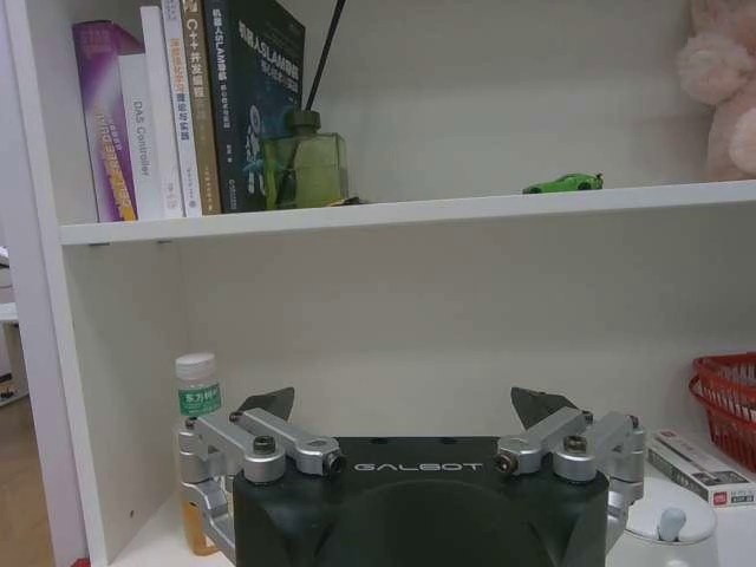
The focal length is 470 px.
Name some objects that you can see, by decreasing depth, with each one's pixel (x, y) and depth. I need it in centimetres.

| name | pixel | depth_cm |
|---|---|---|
| red plastic basket | [725, 386] | 56.7 |
| book | [686, 464] | 55.1 |
| green glass bottle | [307, 168] | 52.8 |
| pink plush toy | [717, 66] | 51.5 |
| book | [255, 47] | 51.1 |
| green toy car | [571, 182] | 48.7 |
| white round container | [197, 382] | 47.4 |
| book | [132, 67] | 46.6 |
| book | [180, 126] | 46.6 |
| book | [98, 45] | 46.5 |
| book | [158, 80] | 46.2 |
| book | [193, 17] | 45.3 |
| white round container | [640, 545] | 33.2 |

